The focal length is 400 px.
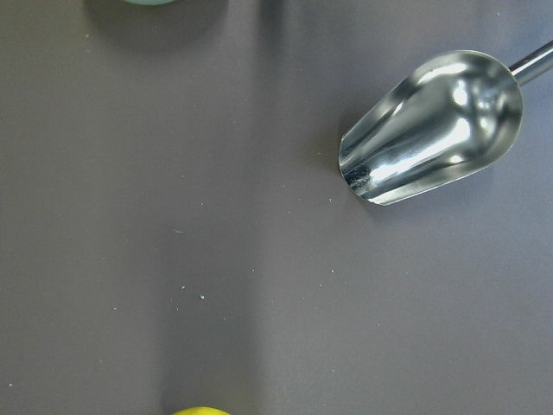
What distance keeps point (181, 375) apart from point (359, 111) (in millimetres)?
281

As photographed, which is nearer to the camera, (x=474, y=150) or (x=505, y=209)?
(x=474, y=150)

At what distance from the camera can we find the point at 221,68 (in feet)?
1.179

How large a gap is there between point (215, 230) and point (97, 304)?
125 millimetres

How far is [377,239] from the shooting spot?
13.75 inches

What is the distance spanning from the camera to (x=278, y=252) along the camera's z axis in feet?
1.155

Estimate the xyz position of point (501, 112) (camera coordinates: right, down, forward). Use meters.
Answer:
(0.176, -0.074, 0.314)

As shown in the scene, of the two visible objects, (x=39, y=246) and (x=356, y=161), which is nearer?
(x=356, y=161)

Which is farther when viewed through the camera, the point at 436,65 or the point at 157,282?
the point at 157,282

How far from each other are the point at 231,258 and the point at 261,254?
0.089 ft

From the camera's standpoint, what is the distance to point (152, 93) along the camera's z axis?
361 mm

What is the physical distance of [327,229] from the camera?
0.351 m

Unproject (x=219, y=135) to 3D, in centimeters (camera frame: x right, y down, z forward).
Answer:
(-5.2, -6.3, 35.8)

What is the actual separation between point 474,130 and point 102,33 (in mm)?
335

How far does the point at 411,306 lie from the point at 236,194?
182 millimetres

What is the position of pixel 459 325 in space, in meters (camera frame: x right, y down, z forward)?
(0.157, 0.103, 0.344)

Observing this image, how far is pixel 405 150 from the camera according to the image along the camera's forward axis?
327 millimetres

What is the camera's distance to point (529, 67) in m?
0.315

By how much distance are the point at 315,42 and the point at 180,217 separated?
0.197 metres

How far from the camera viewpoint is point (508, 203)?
0.346 metres

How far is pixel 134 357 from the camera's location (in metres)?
0.355
